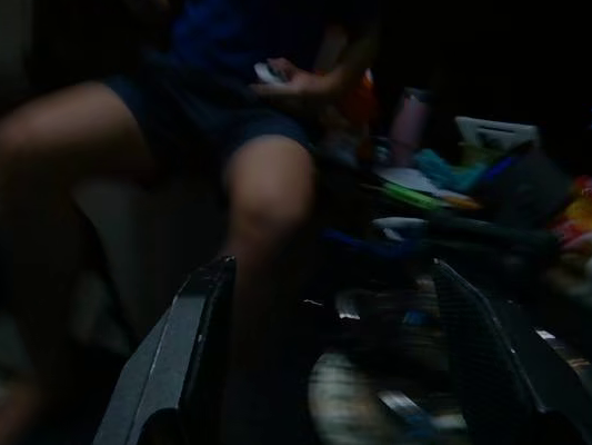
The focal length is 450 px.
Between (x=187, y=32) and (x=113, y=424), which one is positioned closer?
(x=113, y=424)

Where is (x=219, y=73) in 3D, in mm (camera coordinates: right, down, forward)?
(-148, -286, 858)

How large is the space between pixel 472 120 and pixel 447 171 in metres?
0.192

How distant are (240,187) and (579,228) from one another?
429 mm

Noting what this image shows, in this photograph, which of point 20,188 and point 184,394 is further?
point 20,188

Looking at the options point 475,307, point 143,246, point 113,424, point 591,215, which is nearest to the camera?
point 113,424

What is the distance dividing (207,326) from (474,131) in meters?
1.020

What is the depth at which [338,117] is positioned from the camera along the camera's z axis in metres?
0.993

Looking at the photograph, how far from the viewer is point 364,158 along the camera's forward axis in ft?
3.329

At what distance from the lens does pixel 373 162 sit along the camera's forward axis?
1014 mm

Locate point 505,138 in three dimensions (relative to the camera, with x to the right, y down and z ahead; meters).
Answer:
(0.458, -0.184, 0.978)

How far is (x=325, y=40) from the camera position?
0.972m

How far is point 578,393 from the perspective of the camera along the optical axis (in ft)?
0.237

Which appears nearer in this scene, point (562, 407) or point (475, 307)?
point (562, 407)

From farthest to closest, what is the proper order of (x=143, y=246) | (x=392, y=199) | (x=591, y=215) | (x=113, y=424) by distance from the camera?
(x=143, y=246) → (x=392, y=199) → (x=591, y=215) → (x=113, y=424)

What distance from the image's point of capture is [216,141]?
0.796m

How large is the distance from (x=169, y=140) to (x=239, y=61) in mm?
215

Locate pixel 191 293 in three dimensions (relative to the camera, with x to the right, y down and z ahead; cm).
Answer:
(-2.0, 1.4, 8.9)

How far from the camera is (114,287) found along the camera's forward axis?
1010 millimetres

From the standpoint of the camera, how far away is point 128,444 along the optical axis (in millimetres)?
65

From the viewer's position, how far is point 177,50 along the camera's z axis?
89.5 cm

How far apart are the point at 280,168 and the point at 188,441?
558 millimetres
